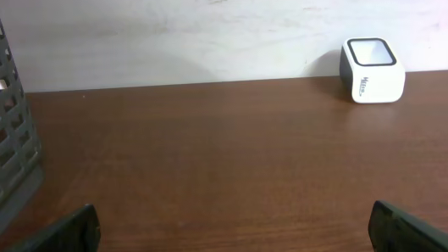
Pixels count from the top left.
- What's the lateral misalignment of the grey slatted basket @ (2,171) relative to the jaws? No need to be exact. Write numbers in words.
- left by two hundred fifty-one millimetres
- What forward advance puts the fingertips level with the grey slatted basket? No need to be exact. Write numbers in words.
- one hundred sixty-eight millimetres
